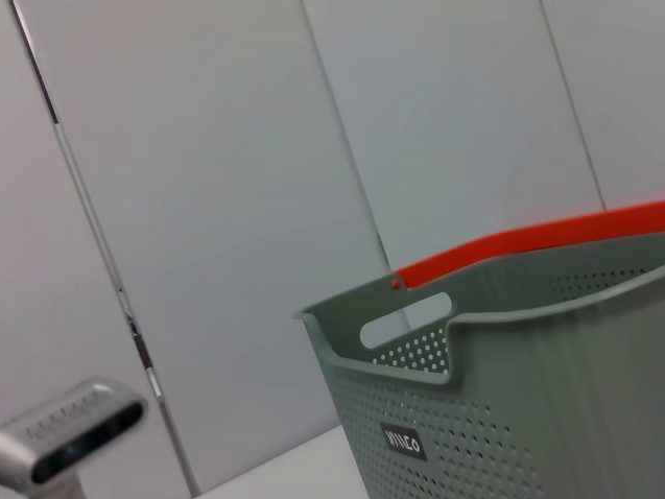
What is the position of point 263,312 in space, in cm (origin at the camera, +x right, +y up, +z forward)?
(-9.3, -8.6, 85.6)

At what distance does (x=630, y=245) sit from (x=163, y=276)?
545 millimetres

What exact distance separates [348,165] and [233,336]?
293 millimetres

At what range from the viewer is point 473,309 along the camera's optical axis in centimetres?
66.9

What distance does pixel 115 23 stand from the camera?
2.653ft

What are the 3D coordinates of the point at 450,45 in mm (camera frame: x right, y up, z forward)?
(128, 221, 688)

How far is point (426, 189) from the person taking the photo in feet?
2.604

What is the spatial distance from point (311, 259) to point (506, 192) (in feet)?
1.016

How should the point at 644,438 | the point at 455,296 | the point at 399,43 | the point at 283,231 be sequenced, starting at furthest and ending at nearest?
the point at 283,231, the point at 399,43, the point at 455,296, the point at 644,438

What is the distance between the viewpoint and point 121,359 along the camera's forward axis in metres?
0.790

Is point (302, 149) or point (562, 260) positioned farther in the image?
point (302, 149)

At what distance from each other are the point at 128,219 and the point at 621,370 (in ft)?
2.132

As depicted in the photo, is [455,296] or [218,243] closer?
[455,296]

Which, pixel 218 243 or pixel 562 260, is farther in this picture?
pixel 218 243

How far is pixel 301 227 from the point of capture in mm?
883

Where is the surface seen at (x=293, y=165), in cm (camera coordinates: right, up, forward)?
(-5.4, 11.8, 88.5)

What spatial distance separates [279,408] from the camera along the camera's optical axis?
85.4 centimetres

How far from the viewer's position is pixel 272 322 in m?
0.859

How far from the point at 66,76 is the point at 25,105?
6.0cm

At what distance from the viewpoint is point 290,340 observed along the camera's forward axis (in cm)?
86.7

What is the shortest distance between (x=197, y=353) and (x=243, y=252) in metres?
0.145

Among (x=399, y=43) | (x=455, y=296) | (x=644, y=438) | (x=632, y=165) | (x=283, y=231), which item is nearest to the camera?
(x=644, y=438)

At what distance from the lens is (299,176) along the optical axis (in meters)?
0.886
